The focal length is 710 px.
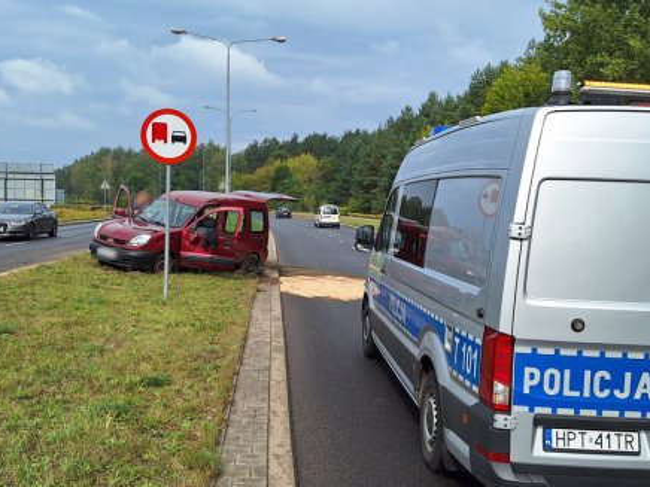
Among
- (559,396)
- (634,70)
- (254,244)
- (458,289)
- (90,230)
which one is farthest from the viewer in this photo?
(90,230)

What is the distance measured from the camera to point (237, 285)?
12.5m

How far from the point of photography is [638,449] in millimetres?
3273

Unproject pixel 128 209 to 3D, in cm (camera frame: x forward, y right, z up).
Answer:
(1573, -429, 75)

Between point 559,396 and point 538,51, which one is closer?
point 559,396

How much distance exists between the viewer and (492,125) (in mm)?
3962

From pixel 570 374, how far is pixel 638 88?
5.06 ft

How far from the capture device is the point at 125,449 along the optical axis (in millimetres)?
4095

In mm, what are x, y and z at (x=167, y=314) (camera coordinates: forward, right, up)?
(8683, -1902, -867)

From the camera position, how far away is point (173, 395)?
525 centimetres

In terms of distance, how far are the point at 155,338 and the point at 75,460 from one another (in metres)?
3.42

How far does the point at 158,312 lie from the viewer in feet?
29.3

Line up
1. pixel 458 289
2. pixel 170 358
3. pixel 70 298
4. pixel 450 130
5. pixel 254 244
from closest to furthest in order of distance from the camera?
pixel 458 289 → pixel 450 130 → pixel 170 358 → pixel 70 298 → pixel 254 244

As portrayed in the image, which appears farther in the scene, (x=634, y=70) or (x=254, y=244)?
(x=634, y=70)

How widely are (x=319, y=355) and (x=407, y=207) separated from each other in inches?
95.0

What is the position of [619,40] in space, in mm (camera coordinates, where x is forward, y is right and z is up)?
(31048, 12918, 8891)

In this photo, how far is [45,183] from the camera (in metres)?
53.4

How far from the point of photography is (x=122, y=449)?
161 inches

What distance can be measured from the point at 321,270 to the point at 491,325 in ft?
46.3

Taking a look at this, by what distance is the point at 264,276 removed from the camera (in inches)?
596

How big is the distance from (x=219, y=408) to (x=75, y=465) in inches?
53.1

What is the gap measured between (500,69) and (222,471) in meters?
75.9

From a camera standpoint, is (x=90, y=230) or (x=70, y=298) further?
(x=90, y=230)
